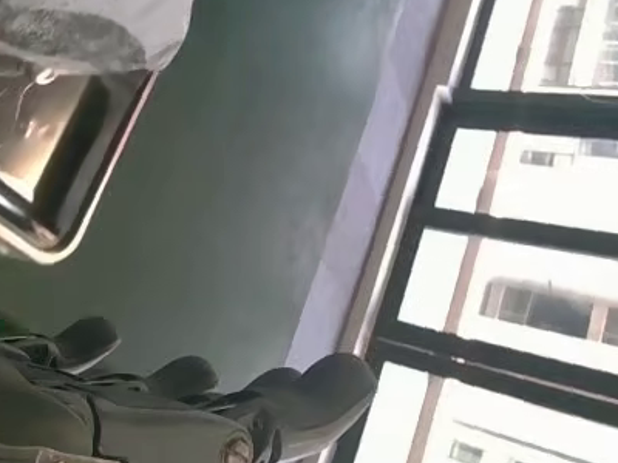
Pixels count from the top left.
Camera distance of the surface at (459, 423)? [meters] 2.74 metres
which is nearer, the surface at (14, 94) or the surface at (419, 304) The surface at (14, 94)
the surface at (198, 324) vs the surface at (496, 223), which is further away The surface at (496, 223)
Checking: how far is the surface at (455, 380) from my camera right now? [meters] 2.80 metres
How far is the surface at (564, 11) from me, looking through this camera? [meters] 3.38 metres
